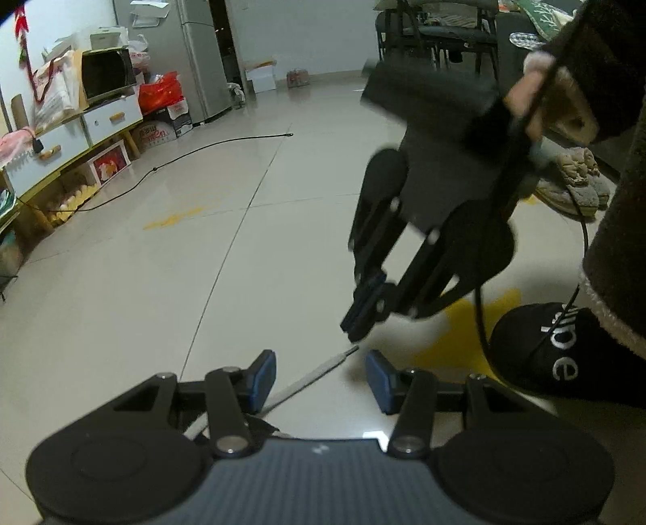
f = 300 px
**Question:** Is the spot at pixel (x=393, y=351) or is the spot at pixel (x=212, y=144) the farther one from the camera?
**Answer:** spot at pixel (x=212, y=144)

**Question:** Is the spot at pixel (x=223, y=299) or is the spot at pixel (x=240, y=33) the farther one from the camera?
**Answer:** spot at pixel (x=240, y=33)

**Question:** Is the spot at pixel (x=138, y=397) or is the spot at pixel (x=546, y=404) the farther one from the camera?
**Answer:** spot at pixel (x=546, y=404)

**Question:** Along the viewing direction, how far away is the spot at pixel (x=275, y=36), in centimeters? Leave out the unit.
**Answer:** 251.9

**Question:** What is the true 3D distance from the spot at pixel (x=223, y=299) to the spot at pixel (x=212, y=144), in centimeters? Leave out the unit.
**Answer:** 101.6

